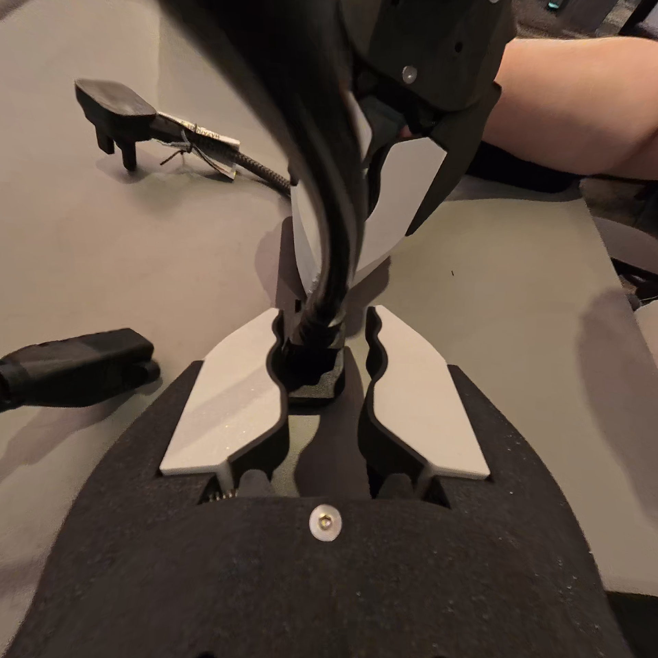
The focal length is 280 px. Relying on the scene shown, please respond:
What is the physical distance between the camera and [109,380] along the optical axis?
122 millimetres

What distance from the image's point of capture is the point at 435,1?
0.106 meters

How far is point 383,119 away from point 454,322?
0.131 metres

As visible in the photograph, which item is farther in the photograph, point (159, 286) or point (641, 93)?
point (641, 93)

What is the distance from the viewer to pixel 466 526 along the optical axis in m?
0.049

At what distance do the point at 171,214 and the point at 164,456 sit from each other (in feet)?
0.603

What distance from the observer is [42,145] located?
0.648 feet

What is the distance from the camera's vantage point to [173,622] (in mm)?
39

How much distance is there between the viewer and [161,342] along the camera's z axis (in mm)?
155

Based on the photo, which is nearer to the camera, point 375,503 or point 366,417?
point 375,503

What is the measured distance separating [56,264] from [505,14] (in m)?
0.254

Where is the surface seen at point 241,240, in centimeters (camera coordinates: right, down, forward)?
(-6.1, -6.2, 19.4)

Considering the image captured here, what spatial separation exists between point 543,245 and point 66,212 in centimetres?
37.0

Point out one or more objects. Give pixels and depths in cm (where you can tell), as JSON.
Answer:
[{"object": "thick black cord", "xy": [339, 214]}, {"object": "black three-pin plug", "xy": [113, 107], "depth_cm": 16.4}, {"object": "grey table", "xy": [142, 249], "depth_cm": 17.7}, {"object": "black connector", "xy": [78, 363], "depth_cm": 10.9}]

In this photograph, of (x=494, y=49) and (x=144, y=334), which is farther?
(x=144, y=334)

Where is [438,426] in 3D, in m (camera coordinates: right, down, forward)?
(0.028, 0.025, 0.072)

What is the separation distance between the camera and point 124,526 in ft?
0.170

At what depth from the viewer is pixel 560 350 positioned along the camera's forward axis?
20.3cm
